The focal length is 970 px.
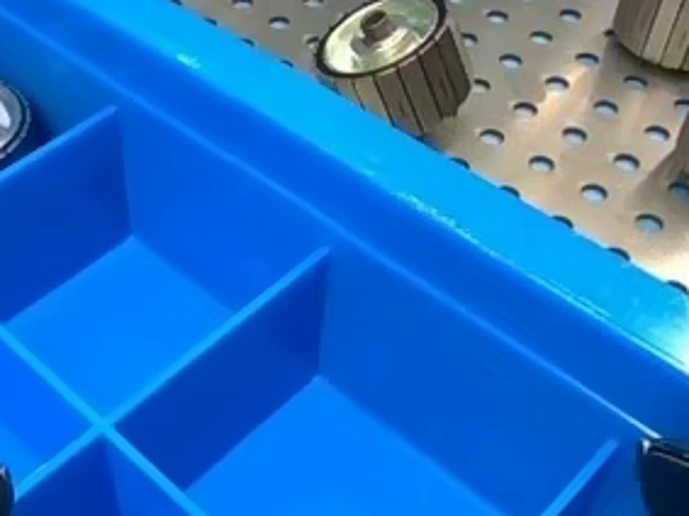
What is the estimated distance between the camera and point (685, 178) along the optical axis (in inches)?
11.38

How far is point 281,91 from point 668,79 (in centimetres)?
18.7

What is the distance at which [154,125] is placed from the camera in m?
0.194

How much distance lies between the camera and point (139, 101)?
0.193 metres

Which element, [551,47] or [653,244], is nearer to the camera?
[653,244]

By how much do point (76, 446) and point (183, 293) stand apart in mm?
73

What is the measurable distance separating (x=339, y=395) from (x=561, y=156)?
0.124 metres

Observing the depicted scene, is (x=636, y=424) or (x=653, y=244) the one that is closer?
(x=636, y=424)

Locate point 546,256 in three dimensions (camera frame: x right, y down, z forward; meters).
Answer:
(0.029, 0.000, 0.146)

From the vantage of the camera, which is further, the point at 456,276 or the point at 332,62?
the point at 332,62

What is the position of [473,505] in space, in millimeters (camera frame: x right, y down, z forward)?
(25, 49, 190)

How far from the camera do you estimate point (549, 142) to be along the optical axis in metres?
0.297

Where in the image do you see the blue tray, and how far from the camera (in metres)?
(183, 127), 0.187 metres

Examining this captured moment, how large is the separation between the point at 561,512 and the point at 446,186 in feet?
0.174

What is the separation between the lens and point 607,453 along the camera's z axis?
146 millimetres

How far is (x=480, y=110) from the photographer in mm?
306

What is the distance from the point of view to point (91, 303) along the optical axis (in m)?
0.216

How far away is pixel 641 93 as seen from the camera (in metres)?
0.315
